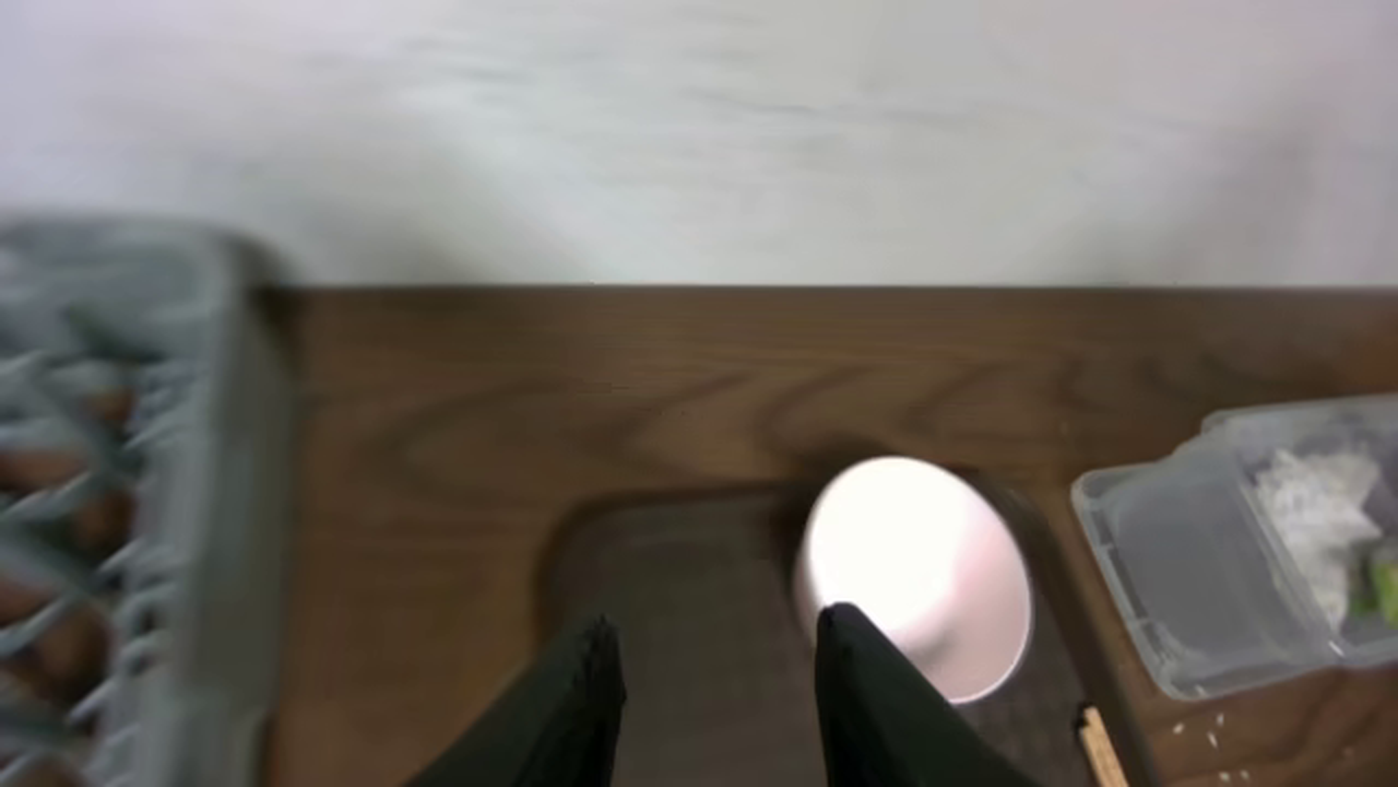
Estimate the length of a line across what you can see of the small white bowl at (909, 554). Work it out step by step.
Physical span ≈ 12.2 cm
Edges: (808, 518), (1032, 627)
Span in pixels = sqrt((1032 - 808)^2 + (627 - 518)^2) = 249 px
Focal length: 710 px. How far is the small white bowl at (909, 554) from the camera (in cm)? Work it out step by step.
Depth = focal length * physical span / span in pixels = 710 * 12.2 / 249 = 34.8 cm
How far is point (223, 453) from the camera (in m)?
0.255
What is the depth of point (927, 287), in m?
0.515
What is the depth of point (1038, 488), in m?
0.451
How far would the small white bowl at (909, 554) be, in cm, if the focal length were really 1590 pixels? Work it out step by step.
Depth = focal length * physical span / span in pixels = 1590 * 12.2 / 249 = 77.9 cm
